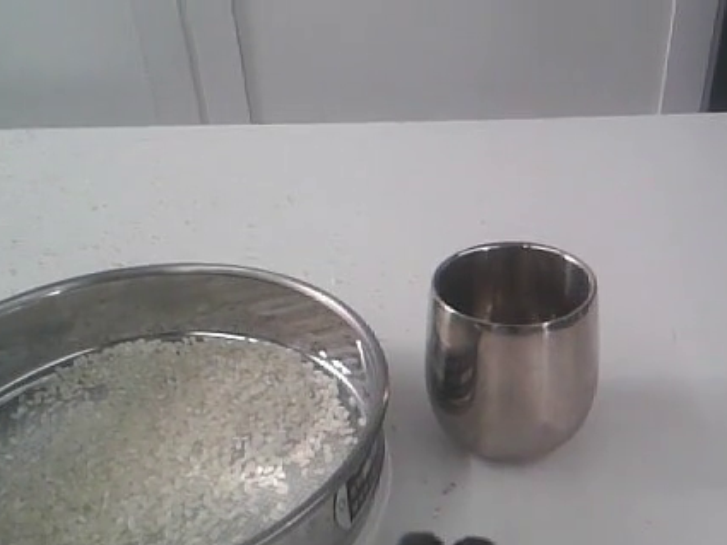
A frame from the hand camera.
Hey, how wide's the small steel cup? (in centimeters)
=> Around 7 cm
How far is the small steel cup from me, looking through this camera? (in centimeters)
=> Around 32 cm
